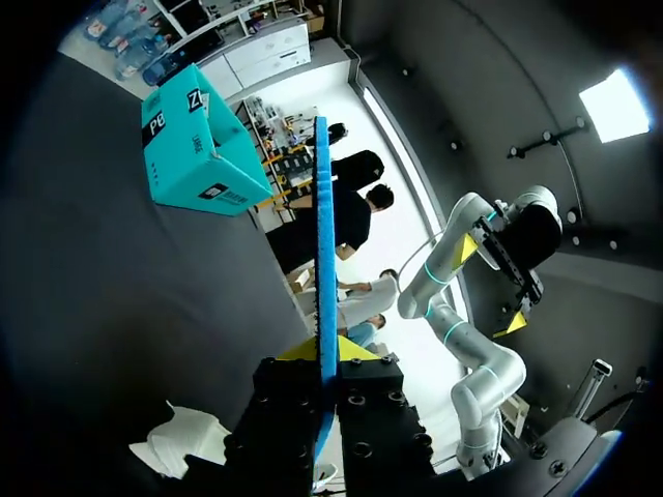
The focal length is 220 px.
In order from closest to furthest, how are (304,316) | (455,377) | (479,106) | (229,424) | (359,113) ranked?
(229,424), (304,316), (479,106), (359,113), (455,377)

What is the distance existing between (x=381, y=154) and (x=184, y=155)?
3.385 m

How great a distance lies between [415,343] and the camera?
11.034ft

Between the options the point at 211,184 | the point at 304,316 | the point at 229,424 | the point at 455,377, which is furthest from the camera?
the point at 455,377

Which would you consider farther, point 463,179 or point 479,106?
point 463,179

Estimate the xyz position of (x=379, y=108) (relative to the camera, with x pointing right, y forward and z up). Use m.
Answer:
(0.756, 2.712, 2.201)

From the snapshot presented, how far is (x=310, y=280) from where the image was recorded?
9.861ft

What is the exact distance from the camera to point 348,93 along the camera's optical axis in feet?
10.163

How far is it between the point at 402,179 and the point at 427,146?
68.6 cm

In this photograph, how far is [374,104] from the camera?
273.9 cm

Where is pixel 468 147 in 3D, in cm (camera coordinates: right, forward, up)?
(198.5, 238.7, 151.8)

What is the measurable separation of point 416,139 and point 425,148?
0.186 metres

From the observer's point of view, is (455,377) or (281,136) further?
(455,377)

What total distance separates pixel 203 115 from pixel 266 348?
0.539 metres

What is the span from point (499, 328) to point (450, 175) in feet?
9.378

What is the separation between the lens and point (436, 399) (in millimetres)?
3448

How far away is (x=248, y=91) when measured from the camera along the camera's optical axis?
2439 millimetres

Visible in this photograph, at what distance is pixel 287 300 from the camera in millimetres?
874

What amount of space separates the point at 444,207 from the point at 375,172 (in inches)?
54.51

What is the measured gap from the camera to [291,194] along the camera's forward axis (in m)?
2.724

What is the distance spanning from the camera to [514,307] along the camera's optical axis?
261.2 cm

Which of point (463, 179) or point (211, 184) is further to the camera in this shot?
point (463, 179)

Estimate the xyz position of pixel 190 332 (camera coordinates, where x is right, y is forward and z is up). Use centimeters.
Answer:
(-22.2, 28.1, -12.6)
